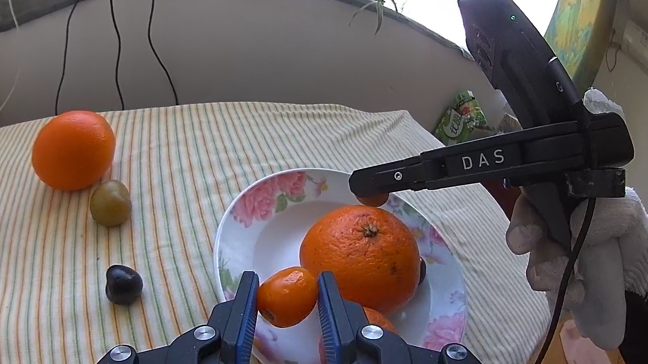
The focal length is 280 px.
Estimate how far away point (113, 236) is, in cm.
17.0
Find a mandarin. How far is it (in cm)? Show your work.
Location: (288, 296)
Edges: (261, 314), (316, 279)
Size in pixels = sqrt((316 - 261)^2 + (314 - 279)^2) = 65 px
Actual size: about 2.5 cm
Distance = focal length * actual size / size in pixels = 280 * 2.5 / 65 = 10.8 cm
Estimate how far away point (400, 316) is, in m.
0.169
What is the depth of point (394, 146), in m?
0.371
